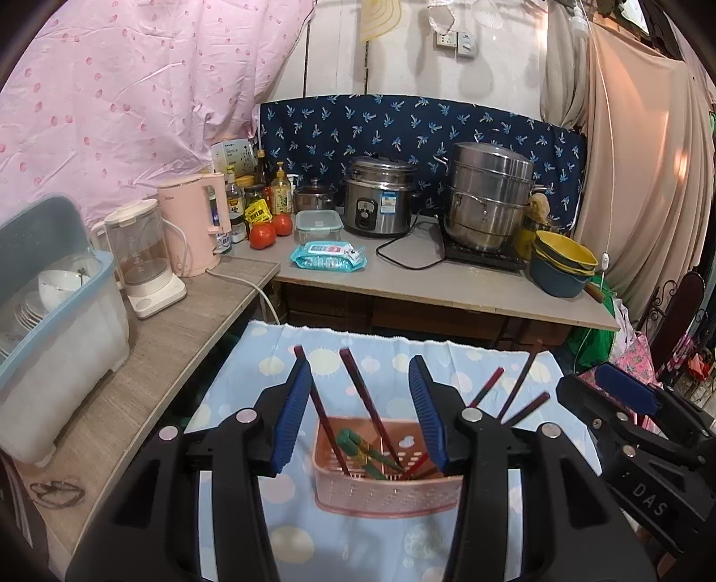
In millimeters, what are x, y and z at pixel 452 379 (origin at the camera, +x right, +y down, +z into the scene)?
(171, 162, 463)

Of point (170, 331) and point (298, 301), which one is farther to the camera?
point (298, 301)

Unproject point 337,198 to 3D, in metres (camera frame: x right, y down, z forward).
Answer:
(-0.092, -0.402, 1.158)

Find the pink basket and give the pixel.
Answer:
(392, 481)

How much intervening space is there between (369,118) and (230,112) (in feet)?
1.849

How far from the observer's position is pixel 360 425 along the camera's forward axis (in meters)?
0.242

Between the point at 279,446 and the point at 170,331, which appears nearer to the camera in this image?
the point at 279,446

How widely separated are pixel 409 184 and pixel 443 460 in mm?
921

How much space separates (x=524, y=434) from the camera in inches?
2.60

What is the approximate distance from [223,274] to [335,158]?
0.744 meters

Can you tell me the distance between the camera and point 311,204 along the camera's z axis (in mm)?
1055

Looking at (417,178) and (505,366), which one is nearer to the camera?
(505,366)

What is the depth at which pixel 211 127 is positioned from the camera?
2.601 ft

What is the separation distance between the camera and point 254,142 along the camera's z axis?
3.581ft

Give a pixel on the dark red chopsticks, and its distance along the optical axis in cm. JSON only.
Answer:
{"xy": [367, 399], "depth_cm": 21.7}

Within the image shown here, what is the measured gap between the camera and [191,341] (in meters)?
0.432

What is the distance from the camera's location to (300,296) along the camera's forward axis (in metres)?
0.858

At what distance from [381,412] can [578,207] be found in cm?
111.9

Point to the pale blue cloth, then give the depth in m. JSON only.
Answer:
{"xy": [380, 359], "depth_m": 0.497}

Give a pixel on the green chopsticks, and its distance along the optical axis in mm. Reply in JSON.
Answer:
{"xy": [363, 451], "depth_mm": 169}

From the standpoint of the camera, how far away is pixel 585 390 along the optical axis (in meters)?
0.099
